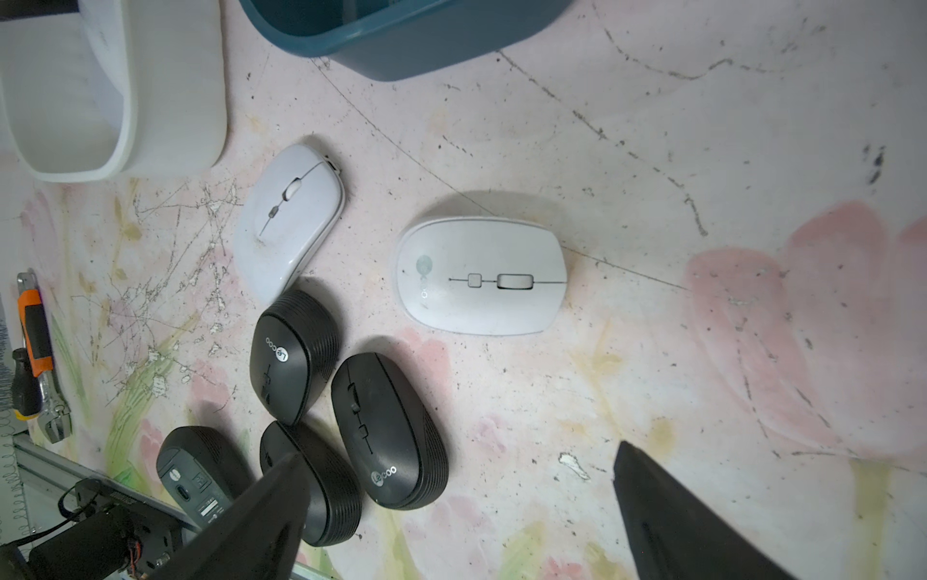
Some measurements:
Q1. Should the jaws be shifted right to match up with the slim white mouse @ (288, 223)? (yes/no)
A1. no

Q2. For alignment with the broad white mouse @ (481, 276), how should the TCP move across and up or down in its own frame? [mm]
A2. right by 10 mm / up by 21 mm

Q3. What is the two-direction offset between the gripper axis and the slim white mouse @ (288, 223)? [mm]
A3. left by 108 mm / up by 29 mm

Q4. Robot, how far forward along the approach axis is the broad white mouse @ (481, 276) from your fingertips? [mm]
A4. about 79 mm

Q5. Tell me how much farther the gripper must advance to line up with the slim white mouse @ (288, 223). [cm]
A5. about 13.4 cm

